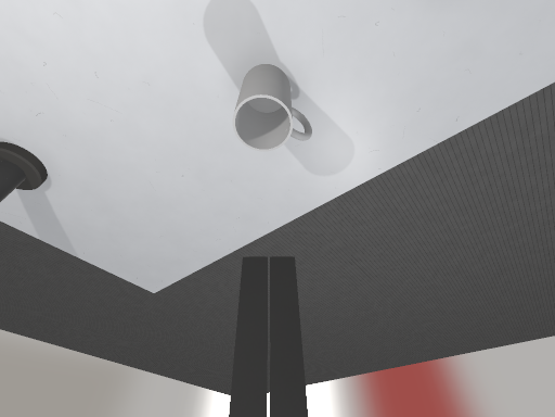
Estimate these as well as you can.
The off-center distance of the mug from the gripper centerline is 0.2 inches left.
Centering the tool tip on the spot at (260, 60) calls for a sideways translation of 0.4 inches left.
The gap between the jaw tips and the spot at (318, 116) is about 13.4 inches.
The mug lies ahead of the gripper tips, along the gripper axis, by 12.5 inches.
